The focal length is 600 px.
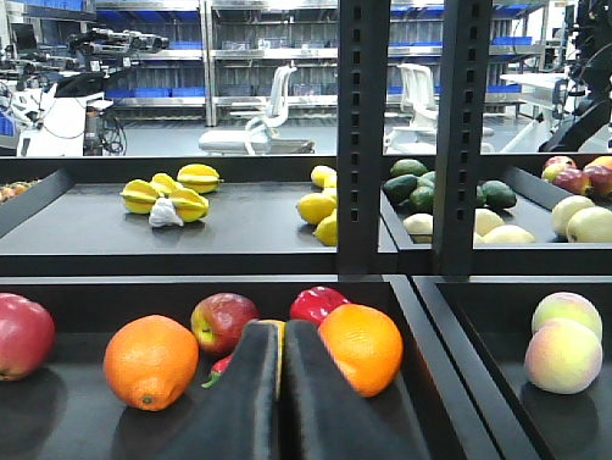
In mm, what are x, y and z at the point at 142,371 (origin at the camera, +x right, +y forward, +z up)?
(-156, 578, -135)

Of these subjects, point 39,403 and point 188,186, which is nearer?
point 39,403

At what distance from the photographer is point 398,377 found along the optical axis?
0.671 metres

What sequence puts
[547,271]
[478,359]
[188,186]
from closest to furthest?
[478,359] < [547,271] < [188,186]

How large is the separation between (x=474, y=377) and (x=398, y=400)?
103 mm

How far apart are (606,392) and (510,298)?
0.514 ft

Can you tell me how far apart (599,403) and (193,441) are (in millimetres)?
659

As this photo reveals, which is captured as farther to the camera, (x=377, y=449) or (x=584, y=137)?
(x=584, y=137)

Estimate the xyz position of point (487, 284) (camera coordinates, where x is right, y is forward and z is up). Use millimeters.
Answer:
(226, 768, -68)

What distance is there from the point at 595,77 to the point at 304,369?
8.198 feet

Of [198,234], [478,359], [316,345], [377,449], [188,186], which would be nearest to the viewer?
[377,449]

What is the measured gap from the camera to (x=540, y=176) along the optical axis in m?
1.510

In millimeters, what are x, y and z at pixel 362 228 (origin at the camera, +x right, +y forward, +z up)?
(73, 780, 2)

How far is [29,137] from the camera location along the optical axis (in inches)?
124.36

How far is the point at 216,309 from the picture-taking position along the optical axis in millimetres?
684

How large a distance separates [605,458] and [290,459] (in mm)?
555

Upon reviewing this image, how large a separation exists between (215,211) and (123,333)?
693 mm

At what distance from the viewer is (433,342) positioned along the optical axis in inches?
24.23

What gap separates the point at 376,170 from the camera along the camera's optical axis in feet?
2.513

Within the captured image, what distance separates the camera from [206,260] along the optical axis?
33.87 inches

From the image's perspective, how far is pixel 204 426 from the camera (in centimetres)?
8.0

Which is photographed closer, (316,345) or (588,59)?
(316,345)

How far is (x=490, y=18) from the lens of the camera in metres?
0.705
